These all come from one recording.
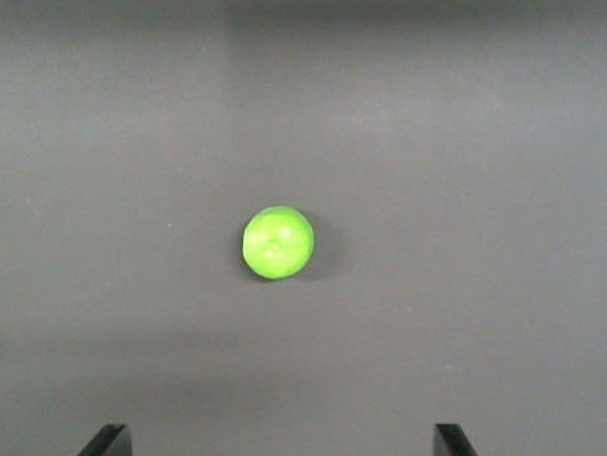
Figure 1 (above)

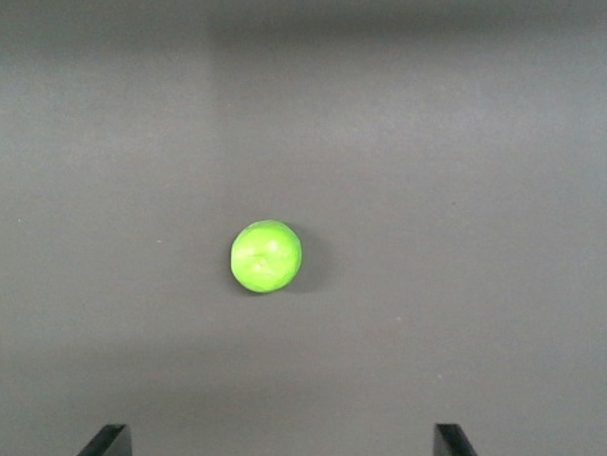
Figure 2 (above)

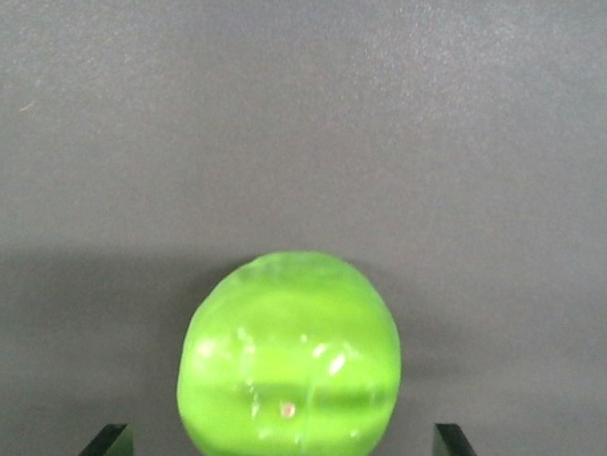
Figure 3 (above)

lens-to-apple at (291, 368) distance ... 144 mm
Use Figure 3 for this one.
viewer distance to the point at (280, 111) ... 205 mm
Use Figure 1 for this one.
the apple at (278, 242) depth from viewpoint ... 522 mm
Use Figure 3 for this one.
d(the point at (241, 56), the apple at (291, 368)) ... 123 mm
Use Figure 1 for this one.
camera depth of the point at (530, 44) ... 567 mm
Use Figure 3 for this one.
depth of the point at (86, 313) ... 212 mm
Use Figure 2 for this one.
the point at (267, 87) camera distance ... 583 mm
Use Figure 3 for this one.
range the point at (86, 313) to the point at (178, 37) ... 117 mm
